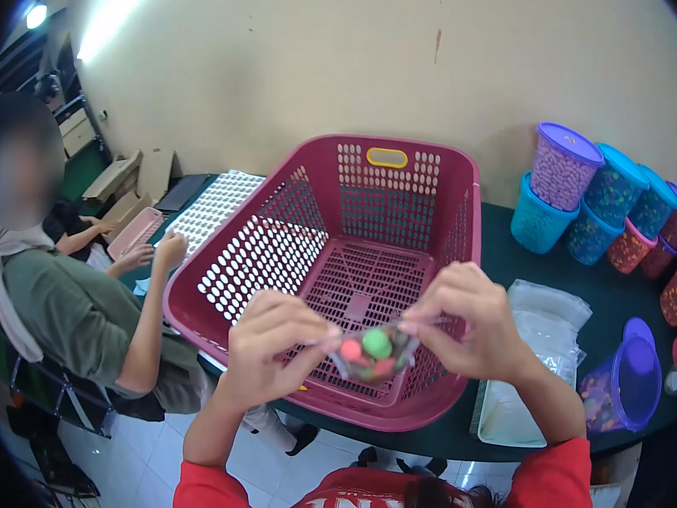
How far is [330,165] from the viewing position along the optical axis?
25.20 inches

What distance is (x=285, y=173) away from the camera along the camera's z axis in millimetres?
567

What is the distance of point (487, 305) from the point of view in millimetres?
145

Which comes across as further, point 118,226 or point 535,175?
point 118,226

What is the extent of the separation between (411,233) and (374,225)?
111 mm

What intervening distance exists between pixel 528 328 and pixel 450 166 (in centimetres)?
39.2

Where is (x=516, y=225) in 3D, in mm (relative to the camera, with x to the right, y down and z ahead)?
(541, -83, 651)

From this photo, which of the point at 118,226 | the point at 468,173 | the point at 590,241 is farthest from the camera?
the point at 118,226

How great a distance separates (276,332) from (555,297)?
0.564 metres

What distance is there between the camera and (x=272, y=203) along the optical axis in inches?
21.40

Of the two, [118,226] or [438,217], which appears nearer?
[438,217]

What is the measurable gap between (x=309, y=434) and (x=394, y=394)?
81.7cm

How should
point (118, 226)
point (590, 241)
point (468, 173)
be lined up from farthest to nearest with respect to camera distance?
point (118, 226)
point (590, 241)
point (468, 173)

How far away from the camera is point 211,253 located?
42.1cm

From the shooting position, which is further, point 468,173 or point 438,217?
point 438,217

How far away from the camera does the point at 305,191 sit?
64.6cm

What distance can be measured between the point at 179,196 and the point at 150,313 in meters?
0.952

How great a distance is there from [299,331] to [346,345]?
65 mm

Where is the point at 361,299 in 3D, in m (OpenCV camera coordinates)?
(0.057, 0.113, 0.641)

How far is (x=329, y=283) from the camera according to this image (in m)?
0.678

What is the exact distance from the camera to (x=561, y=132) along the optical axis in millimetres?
433

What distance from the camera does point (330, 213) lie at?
2.413ft

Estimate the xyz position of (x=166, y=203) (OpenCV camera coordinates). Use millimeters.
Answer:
(-886, -250, 1100)
